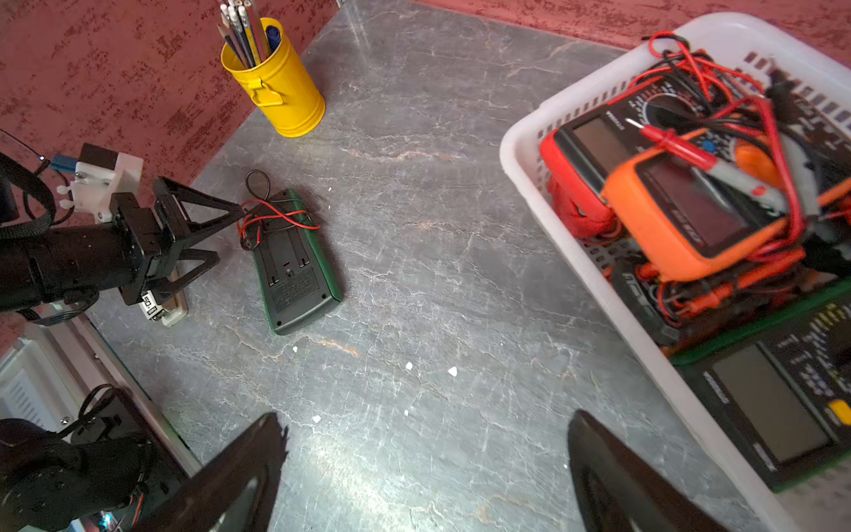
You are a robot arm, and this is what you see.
**Question:** Tell me the distance from the viewpoint to the basket seen at (740, 39). (Unit: millimeters) No need to be exact. Format: JSON
**Answer:** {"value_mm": 276}

**Question:** Self-check: in my camera frame, up or down to aim at the basket seen at (740, 39)? Format: JSON
**Answer:** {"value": "up"}

**Question:** Report the depth value at the green multimeter seen at (299, 285). (Unit: millimeters) No need to be exact. Format: JSON
**Answer:** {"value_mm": 356}

**Question:** Lateral offset, tool tip to the basket seen at (740, 39)? (Unit: millimeters) No need to be exact. Format: JSON Count right as positive.
**Answer:** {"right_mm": 295}

**Question:** what sideways move puts the gripper in line with the green multimeter seen at (299, 285)? (Unit: millimeters) No need to be exact. Format: JSON Positive means right.
**Answer:** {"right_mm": -146}

